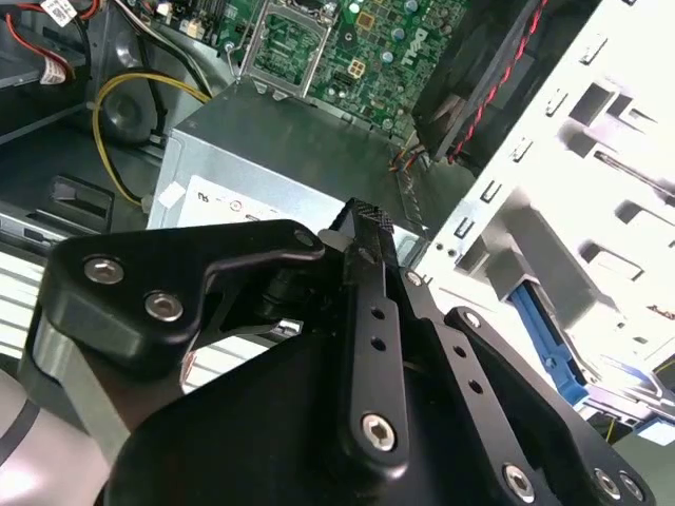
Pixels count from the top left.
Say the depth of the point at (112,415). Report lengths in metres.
Approximately 0.065 metres.
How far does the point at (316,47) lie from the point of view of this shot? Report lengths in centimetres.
Approximately 29.8 centimetres.
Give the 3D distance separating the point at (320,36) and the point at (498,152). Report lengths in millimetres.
Approximately 180 millimetres.
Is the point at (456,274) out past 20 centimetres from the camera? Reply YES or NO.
YES.
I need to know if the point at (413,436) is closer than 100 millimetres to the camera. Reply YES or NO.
YES.
